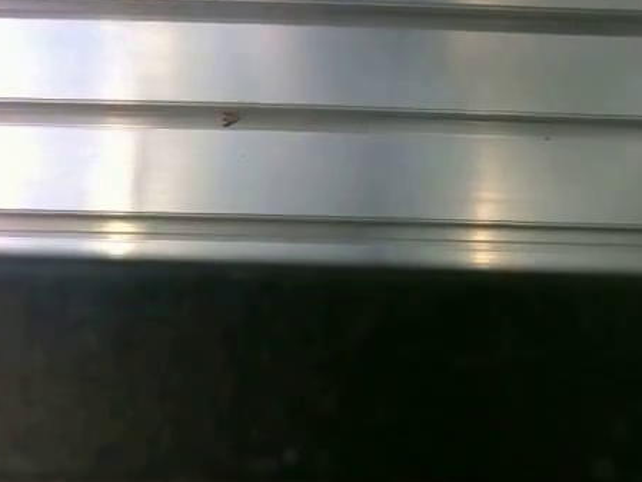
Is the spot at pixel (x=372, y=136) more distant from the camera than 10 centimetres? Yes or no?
Yes
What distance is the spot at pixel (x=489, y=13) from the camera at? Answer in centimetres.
22.2
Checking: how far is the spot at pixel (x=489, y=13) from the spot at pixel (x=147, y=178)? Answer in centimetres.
14.0
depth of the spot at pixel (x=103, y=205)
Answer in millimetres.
196
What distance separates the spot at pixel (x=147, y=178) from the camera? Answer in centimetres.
20.0
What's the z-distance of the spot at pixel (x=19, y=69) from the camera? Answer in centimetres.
20.2
